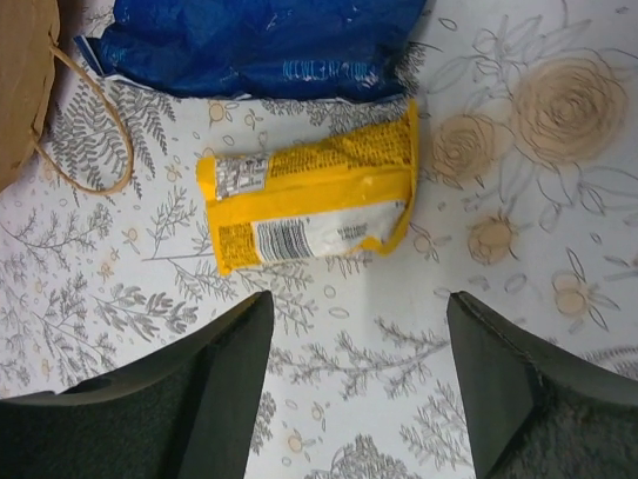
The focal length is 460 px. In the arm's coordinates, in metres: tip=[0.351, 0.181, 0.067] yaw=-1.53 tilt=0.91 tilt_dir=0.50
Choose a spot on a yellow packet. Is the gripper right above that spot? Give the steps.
Yellow packet: pixel (336, 195)
Where the gripper would land: (430, 276)
Error right in the image ≈ -0.033 m
Error up in the image ≈ 0.035 m
Image right, in the arm's axes = (cos(yaw), sin(yaw)) = (cos(-1.53), sin(-1.53)) = (0.041, -0.999)
Image up, in the arm's axes = (-sin(yaw), cos(yaw)) = (0.999, 0.041)
Move = error right × image right + error up × image up = -0.033 × (0.041, -0.999) + 0.035 × (0.999, 0.041) = (0.034, 0.034) m
New position = tip + move = (0.351, 0.181) + (0.034, 0.034) = (0.385, 0.215) m
Length of the move = √(0.034² + 0.034²) = 0.048 m
Lined up (within 0.02 m)? 0.048 ≥ 0.02, so no
